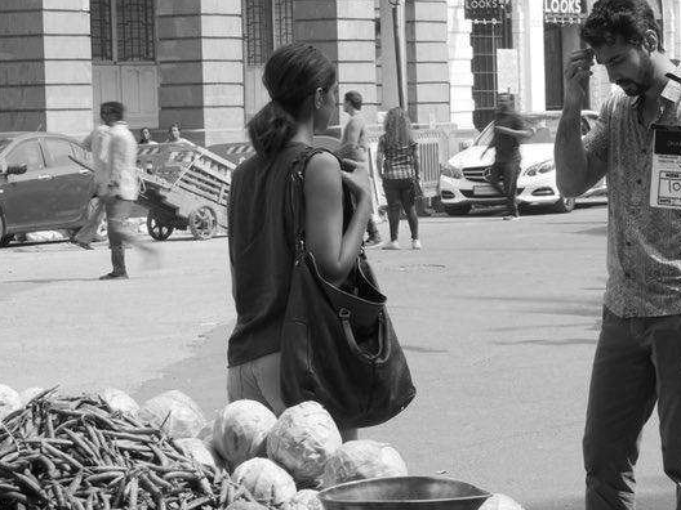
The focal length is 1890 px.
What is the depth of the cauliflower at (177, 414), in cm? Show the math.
Endpoints: (144, 401), (201, 434)
Physical size ≈ 18.7 cm
Apparent size = √((201 − 144)² + (434 − 401)²) = 66 px
Distance = focal length × physical size ÷ apparent size = 1890 × 18.7 ÷ 66 = 535.5 cm
